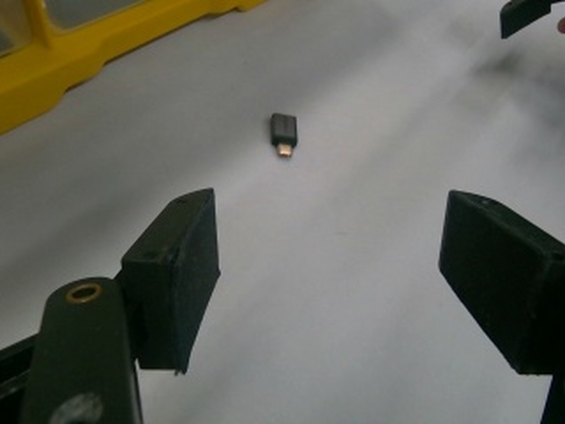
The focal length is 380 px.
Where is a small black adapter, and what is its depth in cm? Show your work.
Pixel: (283, 131)
Opposite edges: (284, 115), (284, 158)
Span in the image = 158 - 115 = 43 px
Actual span: about 2.5 cm
Depth = focal length * actual span / span in the image = 380 * 2.5 / 43 = 22.1 cm
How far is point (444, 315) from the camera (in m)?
0.199
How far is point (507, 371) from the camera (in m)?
0.194
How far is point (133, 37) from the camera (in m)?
0.200
